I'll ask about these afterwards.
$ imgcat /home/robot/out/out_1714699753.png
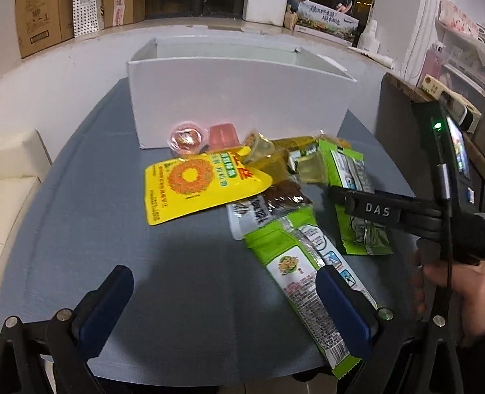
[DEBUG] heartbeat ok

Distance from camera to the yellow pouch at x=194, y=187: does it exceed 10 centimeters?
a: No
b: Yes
b: Yes

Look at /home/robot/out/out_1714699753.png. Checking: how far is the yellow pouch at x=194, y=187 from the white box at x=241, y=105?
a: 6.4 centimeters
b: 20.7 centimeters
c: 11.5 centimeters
c: 11.5 centimeters

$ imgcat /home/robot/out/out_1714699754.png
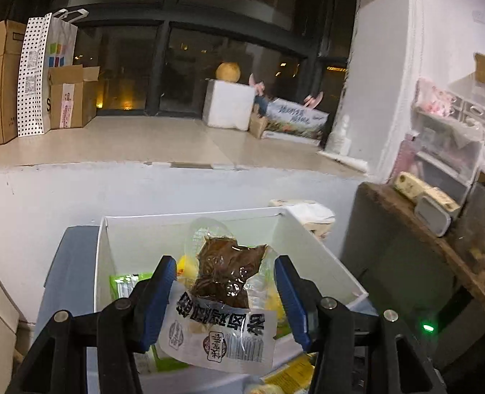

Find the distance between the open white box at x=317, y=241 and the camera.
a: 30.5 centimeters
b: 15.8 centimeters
a: 30.5 centimeters

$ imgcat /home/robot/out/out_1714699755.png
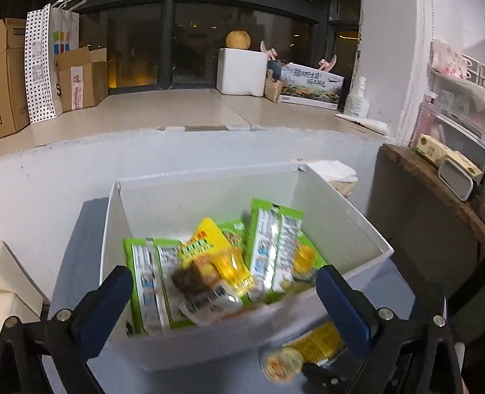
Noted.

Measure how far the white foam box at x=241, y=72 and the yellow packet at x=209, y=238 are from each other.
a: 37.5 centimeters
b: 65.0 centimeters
b: 65.0 centimeters

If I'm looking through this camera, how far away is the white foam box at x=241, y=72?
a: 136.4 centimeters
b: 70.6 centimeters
b: 70.6 centimeters

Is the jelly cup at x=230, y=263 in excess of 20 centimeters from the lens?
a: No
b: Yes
b: Yes

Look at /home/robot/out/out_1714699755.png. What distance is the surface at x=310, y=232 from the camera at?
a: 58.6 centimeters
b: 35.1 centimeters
b: 35.1 centimeters

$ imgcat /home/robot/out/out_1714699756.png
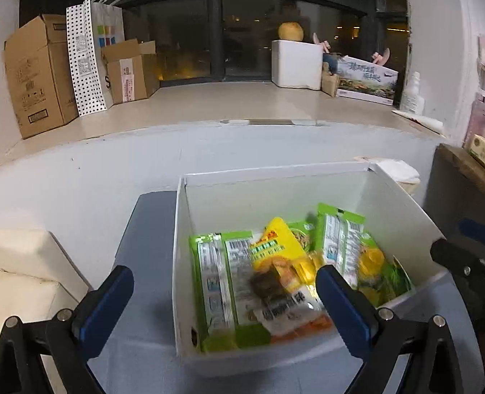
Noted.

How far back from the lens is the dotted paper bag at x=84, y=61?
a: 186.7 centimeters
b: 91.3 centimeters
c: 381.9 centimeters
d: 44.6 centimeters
d: 44.6 centimeters

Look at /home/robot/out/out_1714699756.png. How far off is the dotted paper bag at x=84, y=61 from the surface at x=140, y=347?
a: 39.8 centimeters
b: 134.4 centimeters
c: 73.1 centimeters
c: 73.1 centimeters

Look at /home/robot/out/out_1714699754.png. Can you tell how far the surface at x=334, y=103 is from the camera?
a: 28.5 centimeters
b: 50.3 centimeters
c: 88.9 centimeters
c: 88.9 centimeters

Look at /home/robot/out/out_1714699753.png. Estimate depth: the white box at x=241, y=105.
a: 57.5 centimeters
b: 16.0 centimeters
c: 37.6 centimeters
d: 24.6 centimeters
d: 24.6 centimeters

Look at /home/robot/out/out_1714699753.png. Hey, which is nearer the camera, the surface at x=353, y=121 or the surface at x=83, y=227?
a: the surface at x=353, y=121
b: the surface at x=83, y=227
b: the surface at x=83, y=227

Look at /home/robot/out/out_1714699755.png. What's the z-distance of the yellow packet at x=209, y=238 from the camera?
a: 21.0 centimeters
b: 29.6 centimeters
b: 29.6 centimeters

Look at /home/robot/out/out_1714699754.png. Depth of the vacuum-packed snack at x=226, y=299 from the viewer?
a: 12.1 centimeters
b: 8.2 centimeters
a: 12.1 centimeters

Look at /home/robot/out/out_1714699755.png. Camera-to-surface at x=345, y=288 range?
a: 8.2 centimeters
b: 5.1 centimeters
a: 8.2 centimeters

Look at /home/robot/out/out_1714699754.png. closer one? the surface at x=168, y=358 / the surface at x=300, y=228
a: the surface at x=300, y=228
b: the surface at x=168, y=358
b: the surface at x=168, y=358

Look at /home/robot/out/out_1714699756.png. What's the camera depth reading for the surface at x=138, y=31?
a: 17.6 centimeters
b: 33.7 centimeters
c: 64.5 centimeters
c: 64.5 centimeters

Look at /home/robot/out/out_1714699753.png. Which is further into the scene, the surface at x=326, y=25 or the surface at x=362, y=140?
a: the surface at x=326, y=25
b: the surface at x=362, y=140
a: the surface at x=326, y=25

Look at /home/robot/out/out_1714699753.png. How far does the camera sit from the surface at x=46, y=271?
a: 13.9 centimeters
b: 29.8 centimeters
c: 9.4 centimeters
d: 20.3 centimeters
a: 13.9 centimeters

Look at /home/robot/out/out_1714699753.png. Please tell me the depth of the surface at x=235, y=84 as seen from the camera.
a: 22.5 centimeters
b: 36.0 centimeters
a: 22.5 centimeters

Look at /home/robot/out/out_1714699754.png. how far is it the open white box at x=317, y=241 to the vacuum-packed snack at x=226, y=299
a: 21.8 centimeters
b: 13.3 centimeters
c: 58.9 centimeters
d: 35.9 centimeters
a: 21.8 centimeters

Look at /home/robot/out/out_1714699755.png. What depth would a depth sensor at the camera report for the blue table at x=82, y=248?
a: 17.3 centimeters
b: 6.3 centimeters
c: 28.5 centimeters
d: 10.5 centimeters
c: 28.5 centimeters

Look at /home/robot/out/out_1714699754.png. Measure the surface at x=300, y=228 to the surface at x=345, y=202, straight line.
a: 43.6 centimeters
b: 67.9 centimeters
a: 43.6 centimeters

